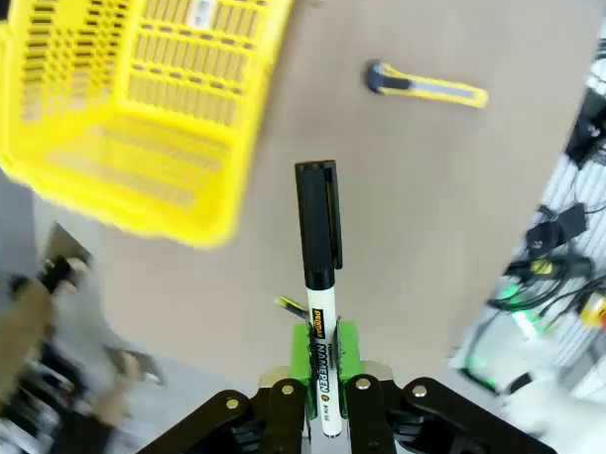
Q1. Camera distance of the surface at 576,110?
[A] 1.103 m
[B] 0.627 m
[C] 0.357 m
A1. C

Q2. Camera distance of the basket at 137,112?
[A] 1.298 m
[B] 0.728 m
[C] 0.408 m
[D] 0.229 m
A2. C

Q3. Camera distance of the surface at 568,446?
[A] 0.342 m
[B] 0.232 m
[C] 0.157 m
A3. A

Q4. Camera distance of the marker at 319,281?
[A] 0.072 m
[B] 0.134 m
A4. B

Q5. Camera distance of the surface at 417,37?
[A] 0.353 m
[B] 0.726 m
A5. A

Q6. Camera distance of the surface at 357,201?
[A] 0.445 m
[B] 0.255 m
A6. A

